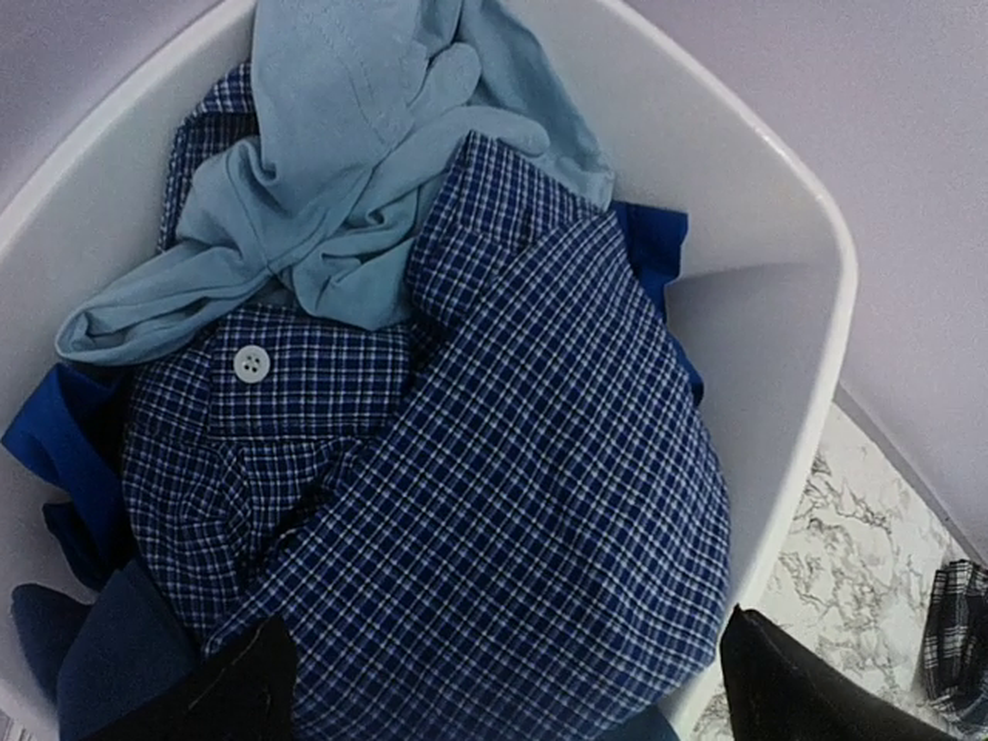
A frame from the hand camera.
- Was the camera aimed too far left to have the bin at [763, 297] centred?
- yes
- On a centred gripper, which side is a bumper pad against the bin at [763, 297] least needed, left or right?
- left
